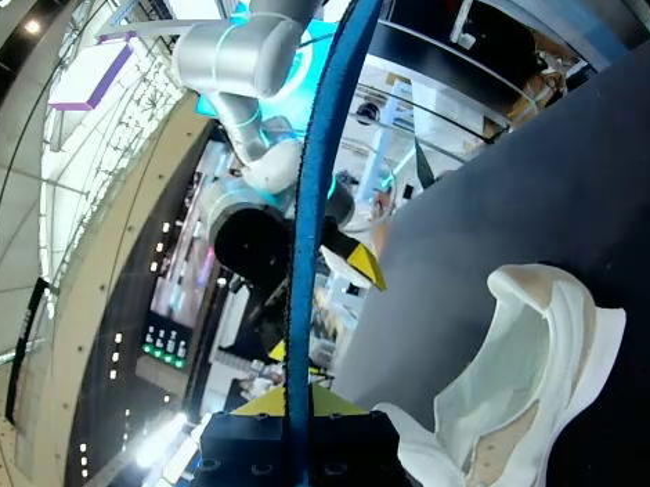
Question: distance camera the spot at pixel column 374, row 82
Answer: 9 ft

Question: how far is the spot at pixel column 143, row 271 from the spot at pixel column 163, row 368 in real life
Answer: 8 ft

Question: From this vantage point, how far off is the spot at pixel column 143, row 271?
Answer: 19 ft

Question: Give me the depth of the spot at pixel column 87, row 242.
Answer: 16 ft

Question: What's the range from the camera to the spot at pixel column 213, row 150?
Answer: 21 ft

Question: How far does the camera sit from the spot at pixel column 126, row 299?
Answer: 18 ft

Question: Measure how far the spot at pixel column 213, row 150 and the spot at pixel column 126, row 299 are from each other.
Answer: 13 ft

